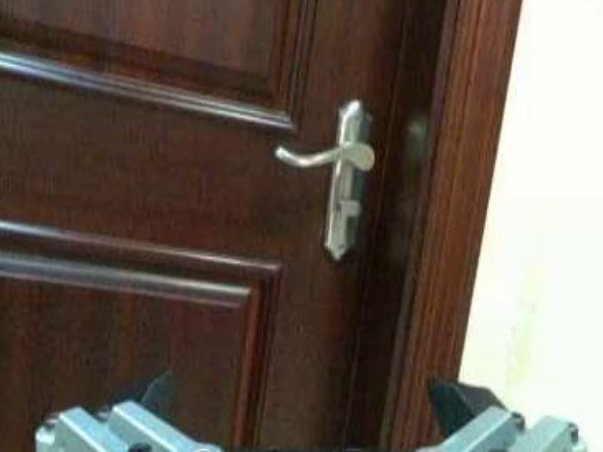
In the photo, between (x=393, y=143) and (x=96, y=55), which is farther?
(x=393, y=143)

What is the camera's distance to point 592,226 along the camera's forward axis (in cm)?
65.5

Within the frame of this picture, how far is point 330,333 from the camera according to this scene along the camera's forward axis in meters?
0.692

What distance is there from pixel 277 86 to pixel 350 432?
33.7cm

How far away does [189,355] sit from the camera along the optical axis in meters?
0.651

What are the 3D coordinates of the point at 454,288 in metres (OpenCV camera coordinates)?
(0.166, 0.051, 0.596)

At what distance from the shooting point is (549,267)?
648 millimetres

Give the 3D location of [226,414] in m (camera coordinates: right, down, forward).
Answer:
(-0.094, 0.176, 0.675)

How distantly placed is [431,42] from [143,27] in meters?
0.320

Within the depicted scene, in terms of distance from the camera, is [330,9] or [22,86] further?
[330,9]

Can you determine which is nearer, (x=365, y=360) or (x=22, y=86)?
(x=22, y=86)

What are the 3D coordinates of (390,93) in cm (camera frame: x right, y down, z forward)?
(10.8, -12.1, 66.0)

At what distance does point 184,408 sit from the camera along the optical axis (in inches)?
25.83

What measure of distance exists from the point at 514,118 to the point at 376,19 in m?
0.180

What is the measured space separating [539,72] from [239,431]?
47.6cm

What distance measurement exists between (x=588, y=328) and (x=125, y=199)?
1.852 ft

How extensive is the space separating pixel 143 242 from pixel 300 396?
0.247 metres

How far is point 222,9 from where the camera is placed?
0.606 m

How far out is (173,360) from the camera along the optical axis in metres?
0.643

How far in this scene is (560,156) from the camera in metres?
0.632

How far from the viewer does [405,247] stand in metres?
0.620
